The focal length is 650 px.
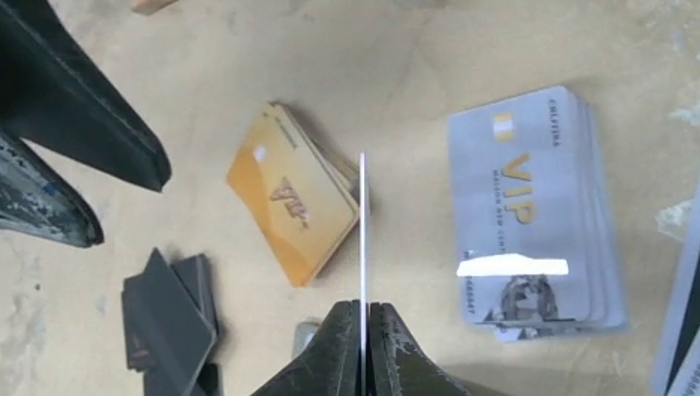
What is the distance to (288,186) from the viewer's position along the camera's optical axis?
34.0 cm

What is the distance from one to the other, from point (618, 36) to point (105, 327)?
0.401m

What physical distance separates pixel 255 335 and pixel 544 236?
19.0cm

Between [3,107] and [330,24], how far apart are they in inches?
7.77

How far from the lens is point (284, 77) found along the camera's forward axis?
371 mm

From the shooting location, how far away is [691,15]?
22.3 cm

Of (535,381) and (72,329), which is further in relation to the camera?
(72,329)

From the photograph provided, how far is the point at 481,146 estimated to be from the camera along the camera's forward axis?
0.852 ft

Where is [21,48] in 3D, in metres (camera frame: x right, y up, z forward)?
(-0.080, 0.036, 0.162)

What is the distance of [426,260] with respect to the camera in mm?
291

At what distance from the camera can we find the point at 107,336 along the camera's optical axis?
0.479m

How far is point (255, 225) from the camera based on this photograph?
375mm

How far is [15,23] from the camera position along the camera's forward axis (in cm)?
15.8

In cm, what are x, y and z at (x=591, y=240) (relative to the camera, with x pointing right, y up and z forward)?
(8.6, -1.5, 22.9)

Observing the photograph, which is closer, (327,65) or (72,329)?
(327,65)

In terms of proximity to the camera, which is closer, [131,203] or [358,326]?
[358,326]

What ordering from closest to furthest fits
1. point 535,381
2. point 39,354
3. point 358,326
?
point 358,326 < point 535,381 < point 39,354

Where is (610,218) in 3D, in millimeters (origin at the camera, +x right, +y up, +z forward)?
(96, -7, 235)

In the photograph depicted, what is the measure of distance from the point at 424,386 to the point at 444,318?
194mm

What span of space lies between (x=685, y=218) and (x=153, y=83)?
0.367 meters

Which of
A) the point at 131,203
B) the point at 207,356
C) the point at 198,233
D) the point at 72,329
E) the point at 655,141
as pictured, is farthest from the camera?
the point at 72,329

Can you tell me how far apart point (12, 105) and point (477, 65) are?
0.182 m

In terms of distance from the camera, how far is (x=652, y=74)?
230mm
